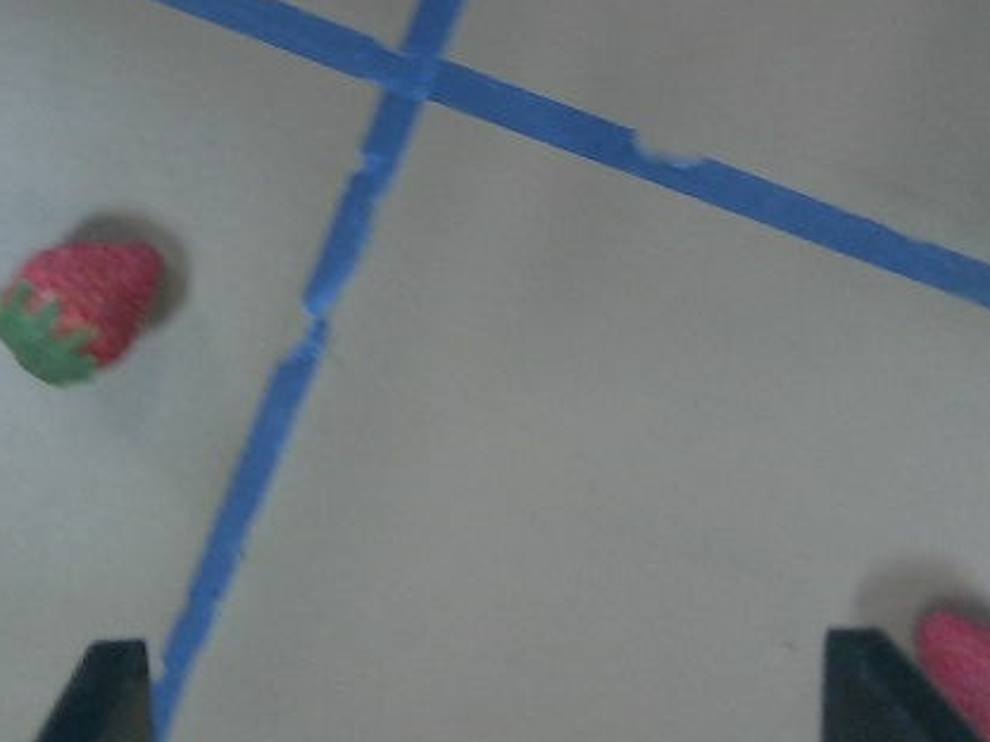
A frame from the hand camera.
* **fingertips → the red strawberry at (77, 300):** 124 millimeters.
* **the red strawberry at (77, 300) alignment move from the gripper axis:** Left by 82 millimeters; up by 41 millimeters.
